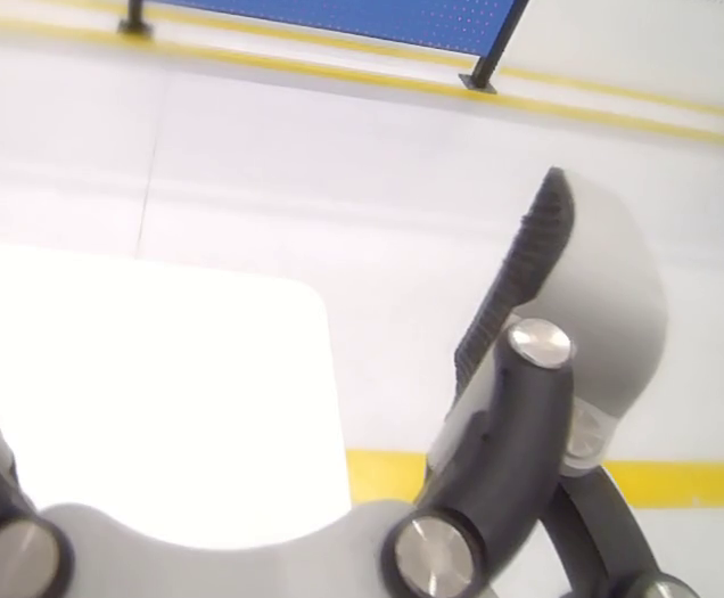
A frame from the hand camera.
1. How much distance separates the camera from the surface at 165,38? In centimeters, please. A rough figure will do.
178 cm
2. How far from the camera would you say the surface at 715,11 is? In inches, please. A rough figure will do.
88 in
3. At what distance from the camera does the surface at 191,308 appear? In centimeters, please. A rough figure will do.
45 cm
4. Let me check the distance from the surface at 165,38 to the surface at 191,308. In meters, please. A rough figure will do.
1.72 m
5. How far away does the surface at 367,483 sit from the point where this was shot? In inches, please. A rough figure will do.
44 in
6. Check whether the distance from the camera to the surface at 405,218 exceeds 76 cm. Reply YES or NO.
YES
